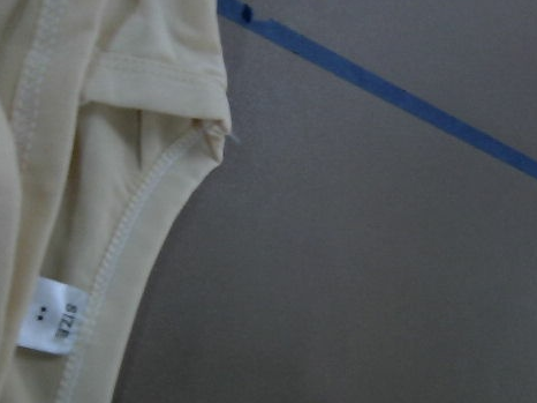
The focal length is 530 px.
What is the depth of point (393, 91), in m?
0.247
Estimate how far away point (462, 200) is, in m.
0.256
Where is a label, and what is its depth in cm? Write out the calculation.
Location: (51, 323)
Opposite edges: (42, 351), (64, 285)
Span in pixels = √((64 − 42)² + (351 − 285)²) = 70 px
Actual span ≈ 2.1 cm
Distance from the camera = focal length × actual span ÷ span in pixels = 530 × 2.1 ÷ 70 = 15.9 cm
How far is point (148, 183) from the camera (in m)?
0.183
